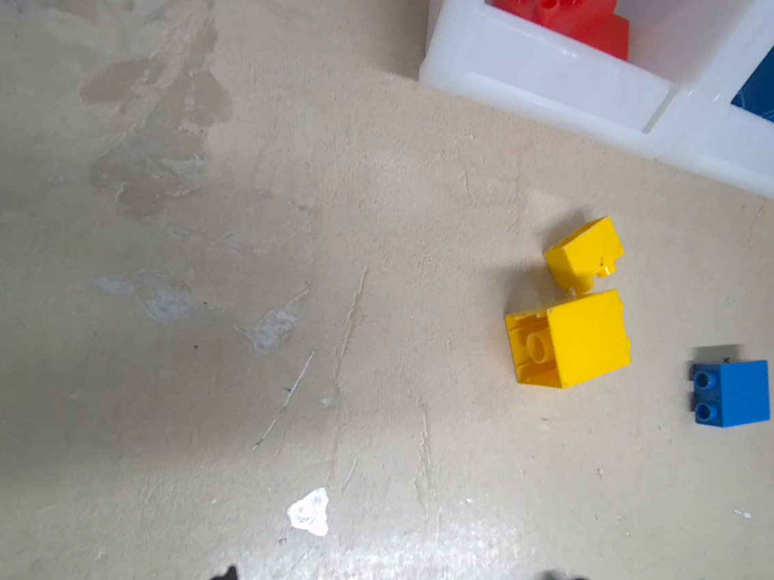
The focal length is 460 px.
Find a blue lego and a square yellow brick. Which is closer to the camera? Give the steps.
Blue lego: at (732, 388), depth ≈ 24.5 cm
Square yellow brick: at (568, 340), depth ≈ 18.9 cm
Compare the depths: 18.9 < 24.5
Answer: square yellow brick
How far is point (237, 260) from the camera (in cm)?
17.5
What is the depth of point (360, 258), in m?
0.192
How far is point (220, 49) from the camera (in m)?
0.174
